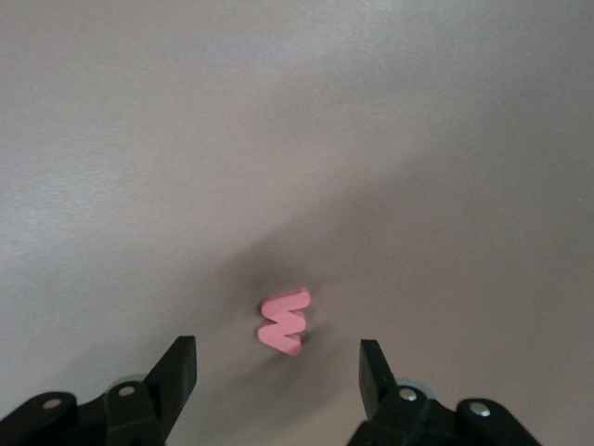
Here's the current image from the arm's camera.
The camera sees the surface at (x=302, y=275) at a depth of 18.9 cm.
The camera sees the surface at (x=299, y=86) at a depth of 16.8 cm.
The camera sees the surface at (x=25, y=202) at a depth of 16.6 cm.
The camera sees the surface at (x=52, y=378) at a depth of 18.6 cm.
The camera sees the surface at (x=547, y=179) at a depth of 19.2 cm.
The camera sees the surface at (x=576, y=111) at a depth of 18.6 cm.
